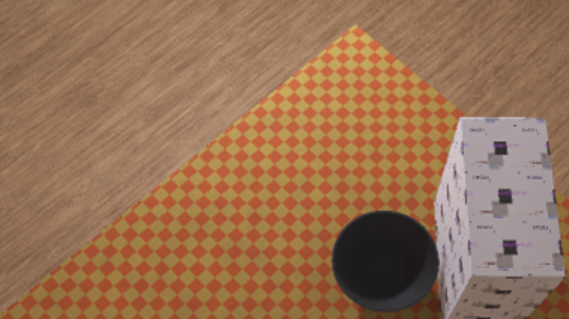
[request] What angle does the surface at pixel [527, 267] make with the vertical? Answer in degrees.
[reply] 90
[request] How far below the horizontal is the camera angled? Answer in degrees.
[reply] 62
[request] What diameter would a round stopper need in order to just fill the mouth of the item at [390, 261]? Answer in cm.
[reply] 13.9
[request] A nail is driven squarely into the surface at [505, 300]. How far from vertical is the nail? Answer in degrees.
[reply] 90
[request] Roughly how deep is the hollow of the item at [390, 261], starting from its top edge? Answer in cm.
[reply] 5.9
